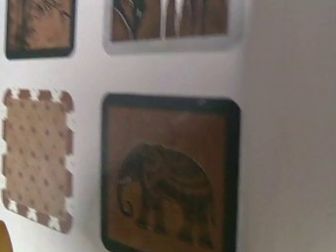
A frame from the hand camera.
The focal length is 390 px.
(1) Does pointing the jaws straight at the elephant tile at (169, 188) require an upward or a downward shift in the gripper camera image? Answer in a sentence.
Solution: The gripper, to aim squarely at the elephant tile at (169, 188), must move in the image up.
